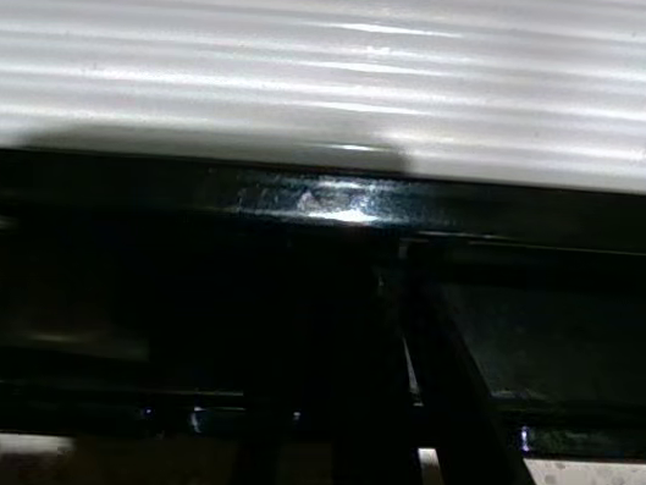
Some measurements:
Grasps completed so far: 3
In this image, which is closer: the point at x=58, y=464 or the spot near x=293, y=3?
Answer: spot near x=293, y=3
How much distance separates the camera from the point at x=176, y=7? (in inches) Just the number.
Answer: 3.7
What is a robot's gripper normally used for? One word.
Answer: Grasping
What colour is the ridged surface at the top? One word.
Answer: White
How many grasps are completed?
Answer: 3 grasps
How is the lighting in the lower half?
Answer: The lower half is very dark, with only a few bright reflections.
